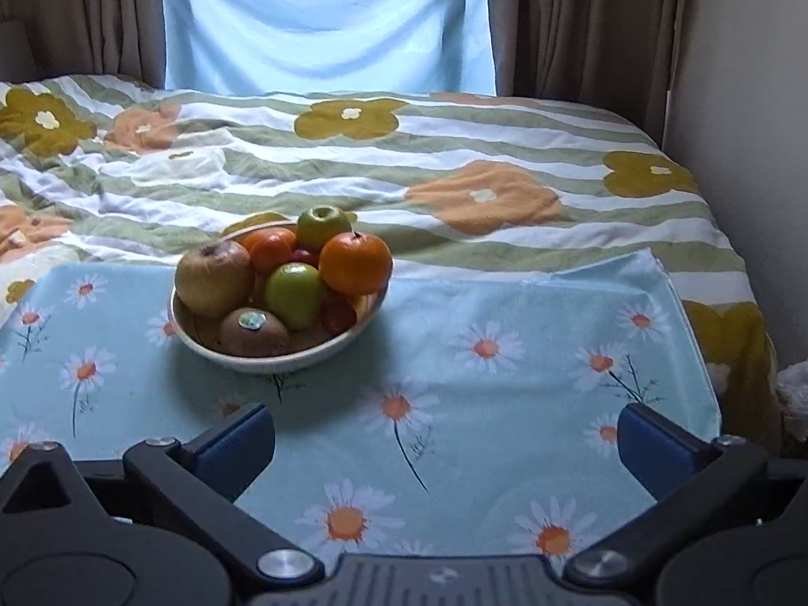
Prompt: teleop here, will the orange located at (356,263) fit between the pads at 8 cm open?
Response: Yes.

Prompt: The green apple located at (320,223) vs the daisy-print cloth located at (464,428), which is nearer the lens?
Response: Of the green apple located at (320,223) and the daisy-print cloth located at (464,428), the camera is closer to the daisy-print cloth.

